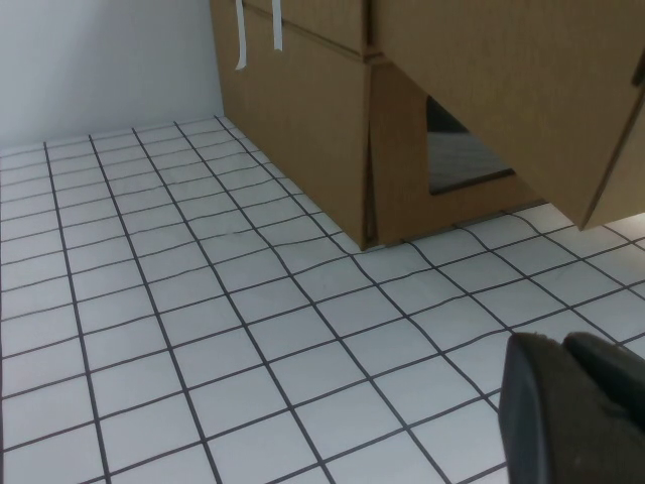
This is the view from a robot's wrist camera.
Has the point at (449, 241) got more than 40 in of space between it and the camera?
No.
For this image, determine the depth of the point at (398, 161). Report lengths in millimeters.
~431 mm.
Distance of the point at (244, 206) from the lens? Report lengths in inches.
~20.4 in.
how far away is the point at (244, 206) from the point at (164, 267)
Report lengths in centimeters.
~10.3 cm.
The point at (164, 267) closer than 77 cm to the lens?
Yes.
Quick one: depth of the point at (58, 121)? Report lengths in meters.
~0.650 m.
